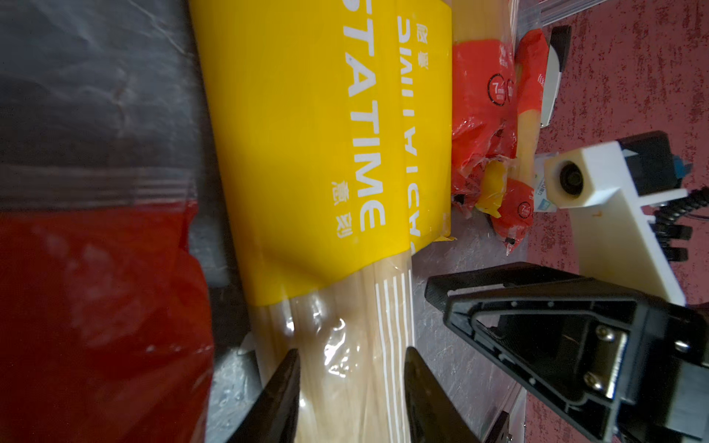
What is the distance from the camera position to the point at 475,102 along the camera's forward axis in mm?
173

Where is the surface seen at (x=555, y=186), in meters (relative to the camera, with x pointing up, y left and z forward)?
(0.020, -0.131, 0.160)

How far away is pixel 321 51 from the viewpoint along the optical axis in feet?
0.301

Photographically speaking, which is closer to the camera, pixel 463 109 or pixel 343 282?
pixel 343 282

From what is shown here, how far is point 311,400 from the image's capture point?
0.104m

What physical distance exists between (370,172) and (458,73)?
0.117m

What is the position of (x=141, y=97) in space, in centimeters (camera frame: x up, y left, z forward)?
(3.6, 6.5, 7.7)

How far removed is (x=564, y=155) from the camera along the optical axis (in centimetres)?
15.1

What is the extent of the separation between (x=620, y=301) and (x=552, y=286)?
0.024 metres

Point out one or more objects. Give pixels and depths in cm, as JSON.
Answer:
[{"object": "red packs", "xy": [479, 88], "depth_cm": 17.2}]

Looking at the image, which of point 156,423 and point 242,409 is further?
point 242,409

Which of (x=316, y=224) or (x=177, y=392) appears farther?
(x=316, y=224)

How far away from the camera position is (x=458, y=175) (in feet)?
0.636

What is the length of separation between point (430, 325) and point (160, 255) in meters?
0.217

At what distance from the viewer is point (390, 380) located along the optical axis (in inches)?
5.23

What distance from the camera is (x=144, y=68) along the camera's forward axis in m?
0.078

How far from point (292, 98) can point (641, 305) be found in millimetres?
165

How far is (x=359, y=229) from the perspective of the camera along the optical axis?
0.363 ft
